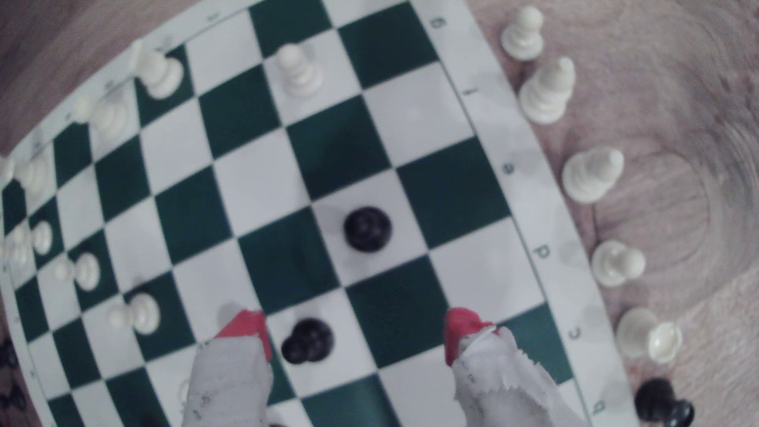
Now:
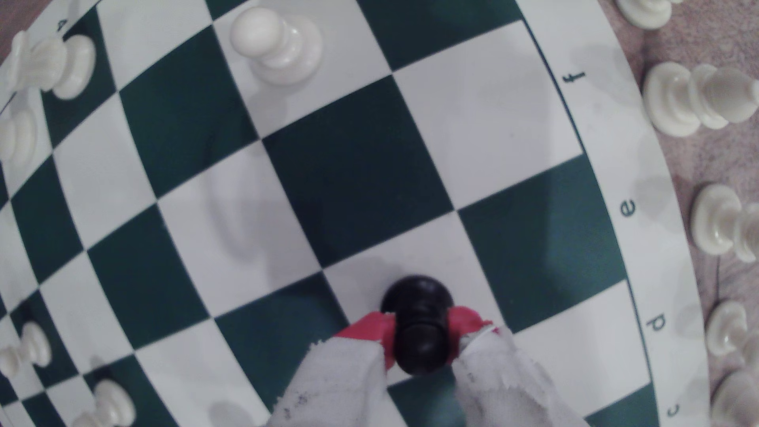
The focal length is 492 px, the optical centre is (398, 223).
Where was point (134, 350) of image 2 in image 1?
[172, 266]
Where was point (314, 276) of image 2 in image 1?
[306, 208]
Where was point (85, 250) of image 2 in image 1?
[153, 196]
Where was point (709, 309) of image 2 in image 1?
[593, 250]
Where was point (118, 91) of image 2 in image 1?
[197, 97]
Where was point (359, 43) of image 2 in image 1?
[345, 76]
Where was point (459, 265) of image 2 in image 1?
[395, 202]
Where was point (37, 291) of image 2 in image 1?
[101, 229]
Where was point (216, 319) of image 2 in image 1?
[239, 239]
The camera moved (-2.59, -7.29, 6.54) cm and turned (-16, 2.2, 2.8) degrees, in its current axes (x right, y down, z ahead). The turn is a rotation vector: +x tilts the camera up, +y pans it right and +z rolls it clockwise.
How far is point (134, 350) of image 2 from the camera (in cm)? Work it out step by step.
Match in image 1: (172, 266)
Lens distortion: too large to triangulate
Depth by eye ~ 13.3 cm
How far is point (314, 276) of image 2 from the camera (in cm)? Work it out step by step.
Match in image 1: (306, 208)
Lens distortion: small
Corrected for the turn = (306, 208) rotated by (16, -2.2, -2.8) degrees = (277, 70)
Parallax in y = 70 - 276 = -206 px
Pixels from centre = 70 - 223 = -153 px
Depth = (focal length * move down - pixels from centre * move ahead) / parallax = (492 * (-7.29) - (-153) * 6.54) / (-206) = (-3586.68 - (-1000.62)) / (-206) = -2586.06 / (-206) = 12.6 cm
